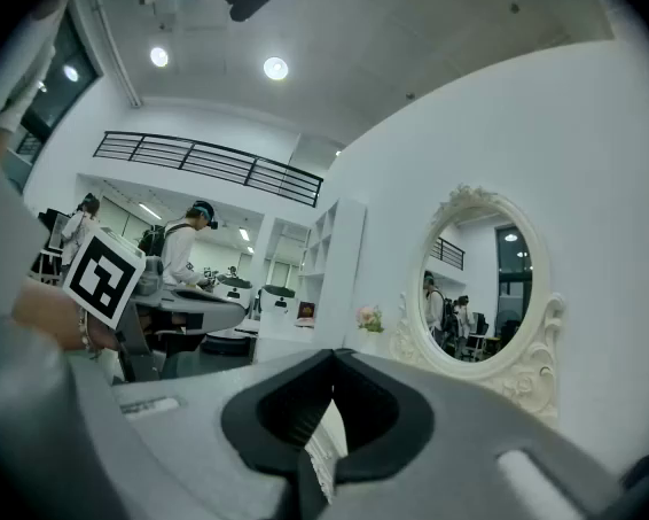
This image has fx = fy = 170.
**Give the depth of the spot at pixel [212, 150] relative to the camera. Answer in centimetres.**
307.7

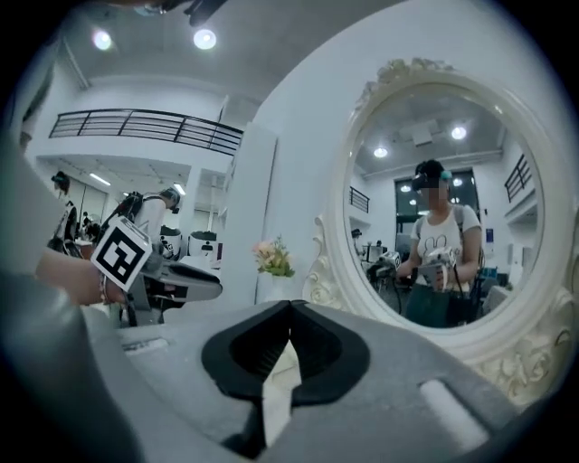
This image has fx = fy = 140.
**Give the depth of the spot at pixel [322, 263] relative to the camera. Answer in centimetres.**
37.4

